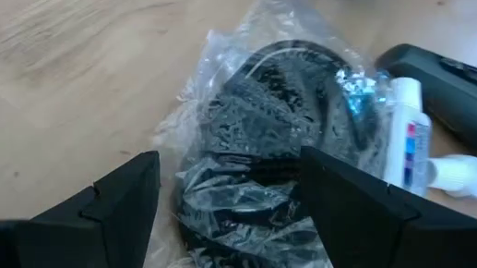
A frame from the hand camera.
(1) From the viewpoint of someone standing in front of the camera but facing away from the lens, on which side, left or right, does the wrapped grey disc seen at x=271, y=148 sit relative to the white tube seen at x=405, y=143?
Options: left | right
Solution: left
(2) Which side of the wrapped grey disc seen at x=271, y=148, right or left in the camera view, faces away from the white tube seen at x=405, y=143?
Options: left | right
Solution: left
